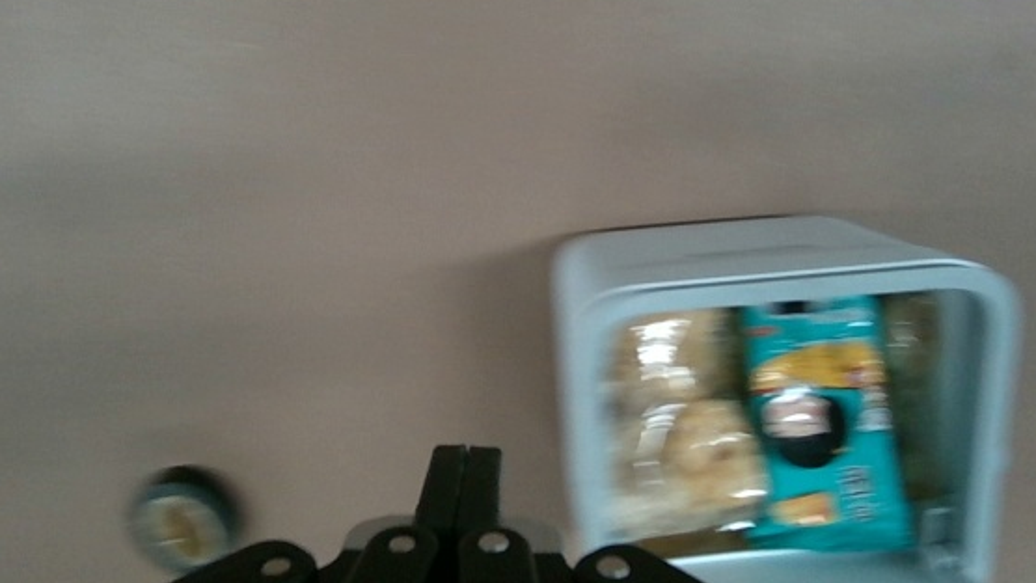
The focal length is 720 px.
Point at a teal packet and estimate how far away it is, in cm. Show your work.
Pixel: (813, 352)
Opposite edges: (755, 427), (891, 422)
Apparent size = √((891 - 755)² + (427 - 422)²) = 136 px
Physical size ≈ 5.5 cm
Distance from the camera = focal length × physical size / apparent size = 720 × 5.5 / 136 = 29.1 cm
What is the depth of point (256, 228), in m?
0.344
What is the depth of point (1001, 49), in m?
0.334
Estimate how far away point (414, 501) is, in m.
0.379
